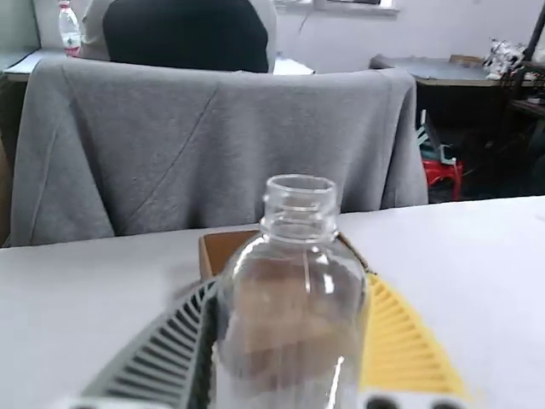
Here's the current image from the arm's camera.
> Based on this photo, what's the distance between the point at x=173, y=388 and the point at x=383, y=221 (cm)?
53.4 cm
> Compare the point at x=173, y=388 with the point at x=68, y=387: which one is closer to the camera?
The point at x=173, y=388
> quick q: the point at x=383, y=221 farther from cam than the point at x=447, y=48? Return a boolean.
False
